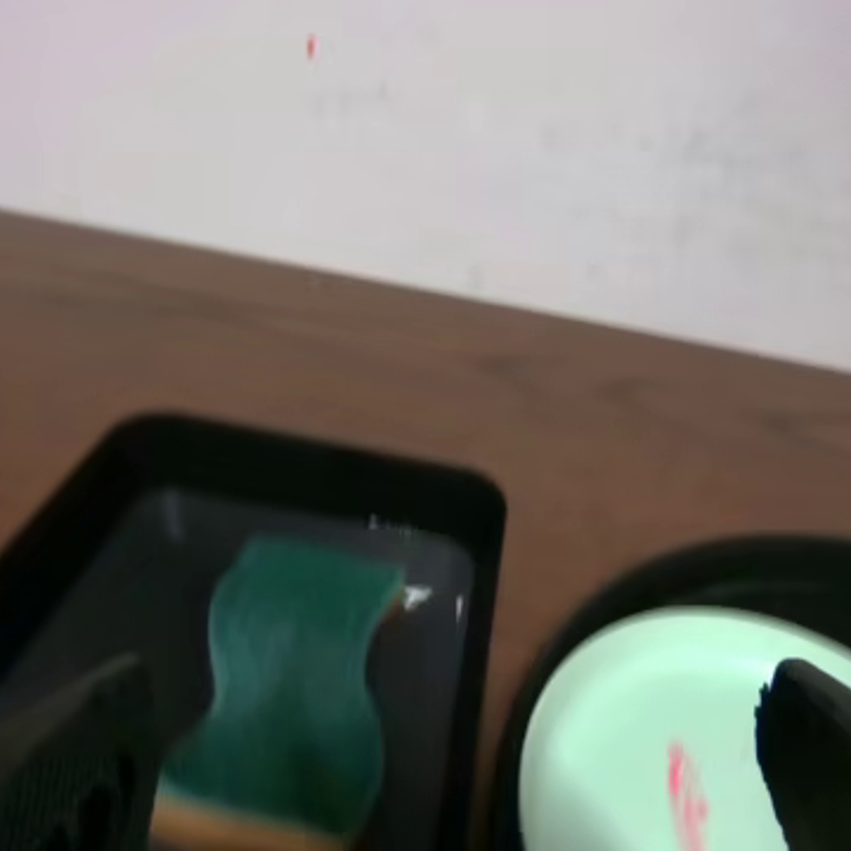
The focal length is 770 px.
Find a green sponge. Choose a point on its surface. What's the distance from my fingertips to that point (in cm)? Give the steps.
Where the fingertips would meet: at (454, 698), depth: about 9.5 cm
Green sponge: at (270, 783), depth: about 24.0 cm
Forward = object depth - fingertip depth = 24.0 - 9.5 = 14.5 cm
Right of the fingertips: about -5.9 cm
Down from the fingertips: about 7.8 cm
Distance = sqrt(forward^2 + right^2 + down^2) = sqrt(14.5^2 + (-5.9)^2 + 7.8^2) = 17.5 cm
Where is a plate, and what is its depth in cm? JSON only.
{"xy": [637, 759], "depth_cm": 29.0}
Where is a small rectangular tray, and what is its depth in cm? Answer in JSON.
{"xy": [185, 485], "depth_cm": 38.3}
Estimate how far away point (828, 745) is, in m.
0.080
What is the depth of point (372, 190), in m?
0.577
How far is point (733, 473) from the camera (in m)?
0.468
